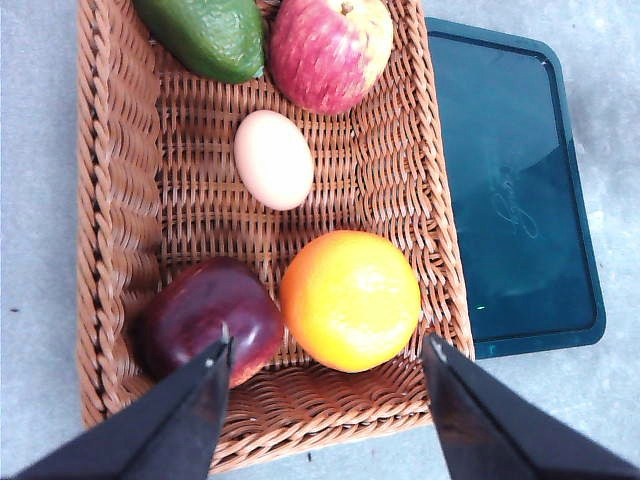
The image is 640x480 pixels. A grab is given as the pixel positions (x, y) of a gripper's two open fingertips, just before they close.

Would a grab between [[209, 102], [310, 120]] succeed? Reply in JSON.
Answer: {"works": false, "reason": "slips"}

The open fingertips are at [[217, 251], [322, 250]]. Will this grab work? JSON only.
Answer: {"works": false, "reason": "misses"}

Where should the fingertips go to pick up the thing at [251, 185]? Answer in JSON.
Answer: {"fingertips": [[213, 168], [315, 170]]}

